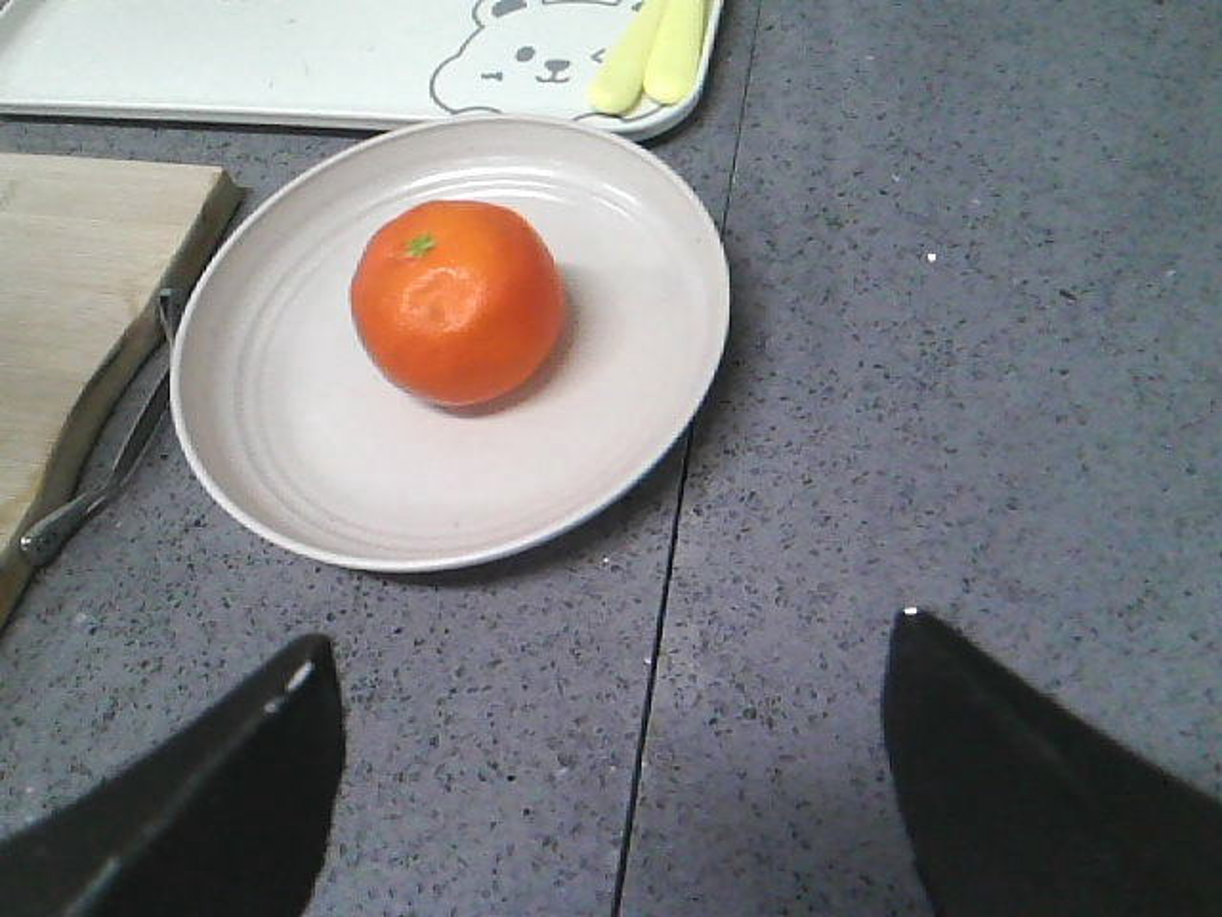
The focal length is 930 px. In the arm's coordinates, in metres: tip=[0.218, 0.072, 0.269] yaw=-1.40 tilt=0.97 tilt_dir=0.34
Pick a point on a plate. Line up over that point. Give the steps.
Plate: at (350, 472)
Going straight down, the gripper lands at: (766, 882)
Offset right in the picture ≈ -0.125 m
Offset up in the picture ≈ 0.134 m
Picture right, in the arm's axes = (cos(yaw), sin(yaw)) = (cos(-1.40), sin(-1.40)) = (0.170, -0.985)
Picture up, in the arm's axes = (-sin(yaw), cos(yaw)) = (0.985, 0.170)
Move = offset right · picture right + offset up · picture up = -0.125 · (0.170, -0.985) + 0.134 · (0.985, 0.170) = (0.111, 0.146) m
Target = tip + move = (0.218, 0.072) + (0.111, 0.146) = (0.329, 0.218) m
Length of the move = √(0.111² + 0.146²) = 0.183 m
Lined up before moving (within 0.02 m)? 0.183 ≥ 0.02, so no
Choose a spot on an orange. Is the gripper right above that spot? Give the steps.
Orange: at (455, 281)
Going straight down, the gripper lands at: (766, 882)
Offset right in the picture ≈ -0.069 m
Offset up in the picture ≈ 0.164 m
Picture right, in the arm's axes = (cos(yaw), sin(yaw)) = (cos(-1.40), sin(-1.40)) = (0.170, -0.985)
Picture up, in the arm's axes = (-sin(yaw), cos(yaw)) = (0.985, 0.170)
Move = offset right · picture right + offset up · picture up = -0.069 · (0.170, -0.985) + 0.164 · (0.985, 0.170) = (0.150, 0.096) m
Target = tip + move = (0.218, 0.072) + (0.150, 0.096) = (0.368, 0.168) m
Length of the move = √(0.150² + 0.096²) = 0.178 m
Lined up (within 0.02 m)? 0.178 ≥ 0.02, so no
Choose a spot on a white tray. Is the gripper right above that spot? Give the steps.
White tray: at (379, 65)
Going straight down, the gripper lands at: (766, 882)
Offset right in the picture ≈ -0.137 m
Offset up in the picture ≈ 0.353 m
Picture right, in the arm's axes = (cos(yaw), sin(yaw)) = (cos(-1.40), sin(-1.40)) = (0.170, -0.985)
Picture up, in the arm's axes = (-sin(yaw), cos(yaw)) = (0.985, 0.170)
Move = offset right · picture right + offset up · picture up = -0.137 · (0.170, -0.985) + 0.353 · (0.985, 0.170) = (0.324, 0.195) m
Target = tip + move = (0.218, 0.072) + (0.324, 0.195) = (0.542, 0.267) m
Length of the move = √(0.324² + 0.195²) = 0.378 m
Lined up (within 0.02 m)? 0.378 ≥ 0.02, so no
